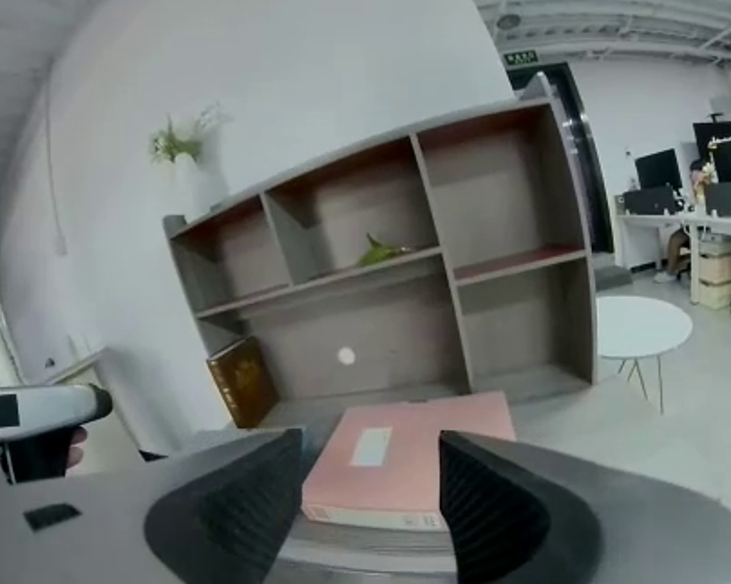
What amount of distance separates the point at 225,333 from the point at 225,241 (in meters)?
0.256

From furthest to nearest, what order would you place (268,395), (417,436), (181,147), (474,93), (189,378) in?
(189,378), (268,395), (181,147), (474,93), (417,436)

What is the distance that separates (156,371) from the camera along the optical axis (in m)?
0.968

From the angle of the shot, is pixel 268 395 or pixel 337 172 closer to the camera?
pixel 337 172

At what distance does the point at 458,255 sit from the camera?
577 mm

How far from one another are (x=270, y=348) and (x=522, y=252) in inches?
27.28

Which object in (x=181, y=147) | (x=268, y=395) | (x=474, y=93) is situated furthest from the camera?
(x=268, y=395)

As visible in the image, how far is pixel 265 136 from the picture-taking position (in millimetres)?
625

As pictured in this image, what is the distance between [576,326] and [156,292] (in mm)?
1250

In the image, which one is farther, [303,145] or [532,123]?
[303,145]

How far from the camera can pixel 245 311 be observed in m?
0.744

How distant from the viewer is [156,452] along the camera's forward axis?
1.191 meters

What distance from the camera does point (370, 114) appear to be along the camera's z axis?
1.824 feet

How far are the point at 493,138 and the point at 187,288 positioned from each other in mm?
789

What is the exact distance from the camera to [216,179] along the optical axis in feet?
2.255

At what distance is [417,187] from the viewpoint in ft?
1.853

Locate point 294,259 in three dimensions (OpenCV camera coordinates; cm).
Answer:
(-15.2, -7.0, 57.2)

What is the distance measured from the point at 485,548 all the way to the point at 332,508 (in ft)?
1.167

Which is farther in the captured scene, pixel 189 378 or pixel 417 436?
pixel 189 378

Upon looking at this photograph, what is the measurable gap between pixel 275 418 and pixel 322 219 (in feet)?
1.773

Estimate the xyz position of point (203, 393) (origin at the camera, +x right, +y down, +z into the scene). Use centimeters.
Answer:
(-61.5, 37.8, 91.1)

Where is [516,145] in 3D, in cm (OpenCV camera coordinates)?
(31.3, -30.9, 49.1)

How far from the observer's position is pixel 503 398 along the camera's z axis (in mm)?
430
